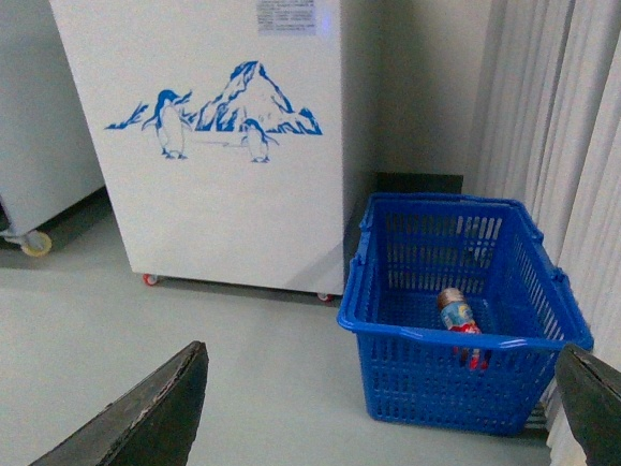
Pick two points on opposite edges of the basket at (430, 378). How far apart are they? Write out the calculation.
True size ~ 32.8 cm
Opposite edges: (343, 298), (588, 328)
Size in the image = sqrt((588 - 343)**2 + (328 - 298)**2) = 247 px
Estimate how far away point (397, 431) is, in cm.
70.3
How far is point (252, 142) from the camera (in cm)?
76.9
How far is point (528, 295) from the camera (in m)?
0.735
